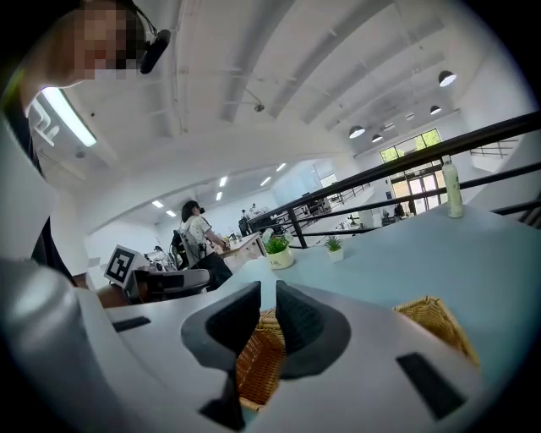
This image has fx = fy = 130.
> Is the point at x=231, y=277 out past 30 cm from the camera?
yes
